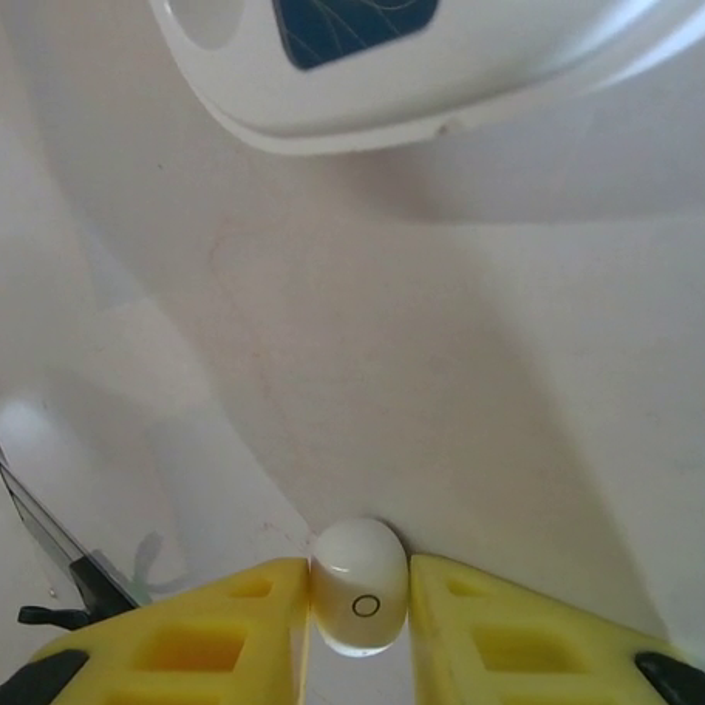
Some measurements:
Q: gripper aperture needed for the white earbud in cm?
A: 1.4
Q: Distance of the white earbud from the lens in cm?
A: 8.8
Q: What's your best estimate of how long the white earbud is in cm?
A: 2.0
